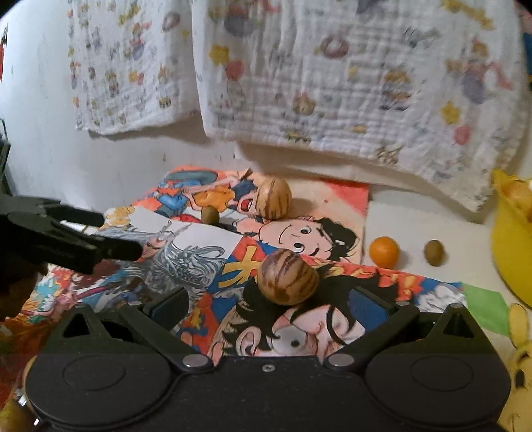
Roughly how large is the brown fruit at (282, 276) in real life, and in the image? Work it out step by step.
Real size ≈ 5.0 cm
Endpoints: (264, 260), (307, 298)
Size in the image = √((307 - 264)² + (298 - 260)²) = 57 px
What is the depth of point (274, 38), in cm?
25.3
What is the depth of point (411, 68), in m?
0.21
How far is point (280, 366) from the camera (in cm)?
5.5
